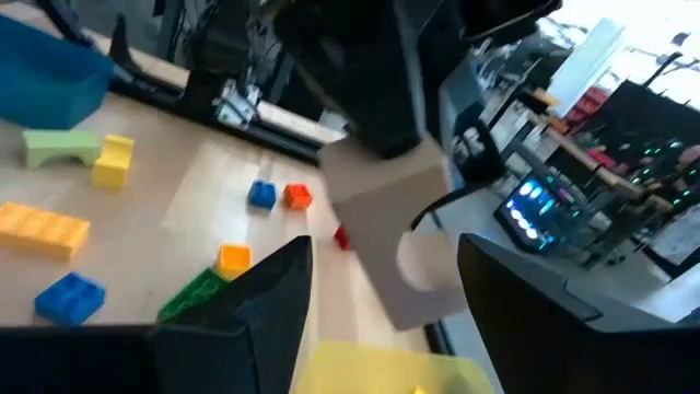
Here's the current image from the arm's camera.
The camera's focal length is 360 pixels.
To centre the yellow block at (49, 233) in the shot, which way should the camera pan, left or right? left
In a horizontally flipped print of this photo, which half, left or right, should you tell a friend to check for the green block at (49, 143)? right
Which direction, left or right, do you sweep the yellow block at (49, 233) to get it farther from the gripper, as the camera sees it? left
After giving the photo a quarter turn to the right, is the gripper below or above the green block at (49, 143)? below
